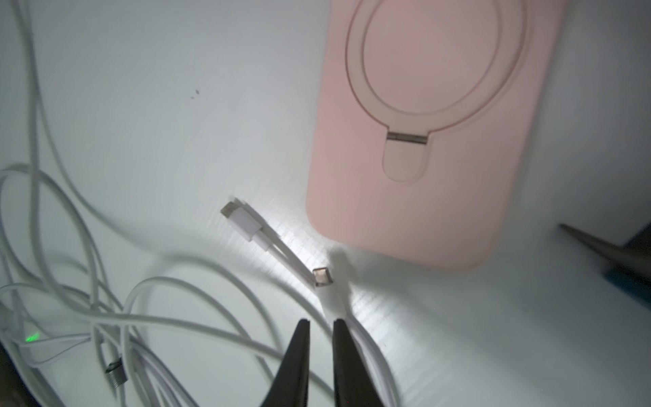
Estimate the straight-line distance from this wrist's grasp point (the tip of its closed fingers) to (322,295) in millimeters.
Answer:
23

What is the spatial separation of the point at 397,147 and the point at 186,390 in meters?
0.215

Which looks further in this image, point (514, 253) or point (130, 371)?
point (130, 371)

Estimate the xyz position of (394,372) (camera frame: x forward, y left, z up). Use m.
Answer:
(0.115, -0.037, -0.081)

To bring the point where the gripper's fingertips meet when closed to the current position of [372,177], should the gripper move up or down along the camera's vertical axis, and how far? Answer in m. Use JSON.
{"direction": "up", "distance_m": 0.059}

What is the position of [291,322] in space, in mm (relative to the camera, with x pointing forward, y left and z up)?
(130, 16, -65)

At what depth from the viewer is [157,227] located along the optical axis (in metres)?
0.153

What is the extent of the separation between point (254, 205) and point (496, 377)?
5.34 inches

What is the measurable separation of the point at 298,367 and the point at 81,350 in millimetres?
270

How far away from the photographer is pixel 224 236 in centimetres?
13.6

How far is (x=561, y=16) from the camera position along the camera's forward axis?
0.073 m

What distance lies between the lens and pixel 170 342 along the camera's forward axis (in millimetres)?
167

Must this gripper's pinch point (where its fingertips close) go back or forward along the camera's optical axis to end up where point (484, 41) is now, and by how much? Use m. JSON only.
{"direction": "back", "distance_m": 0.018}

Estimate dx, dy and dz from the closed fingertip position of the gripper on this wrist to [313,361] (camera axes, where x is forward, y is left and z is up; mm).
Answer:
(34, 4, -34)

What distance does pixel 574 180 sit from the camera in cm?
8.2

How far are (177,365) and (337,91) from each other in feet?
0.675

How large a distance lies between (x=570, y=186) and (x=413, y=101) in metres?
0.063

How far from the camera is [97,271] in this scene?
0.605 ft

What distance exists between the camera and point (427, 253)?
0.096 meters

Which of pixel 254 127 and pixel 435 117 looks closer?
pixel 435 117

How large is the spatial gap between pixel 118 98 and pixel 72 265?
14.7 centimetres

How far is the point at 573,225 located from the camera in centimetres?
8.3

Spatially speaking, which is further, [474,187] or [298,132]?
[298,132]

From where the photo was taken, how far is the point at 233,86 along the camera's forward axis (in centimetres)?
12.0

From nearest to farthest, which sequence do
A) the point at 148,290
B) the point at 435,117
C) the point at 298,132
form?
the point at 435,117
the point at 298,132
the point at 148,290

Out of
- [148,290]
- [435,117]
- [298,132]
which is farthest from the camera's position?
[148,290]

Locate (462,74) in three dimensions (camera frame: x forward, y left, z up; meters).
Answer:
(0.081, -0.050, 0.042)
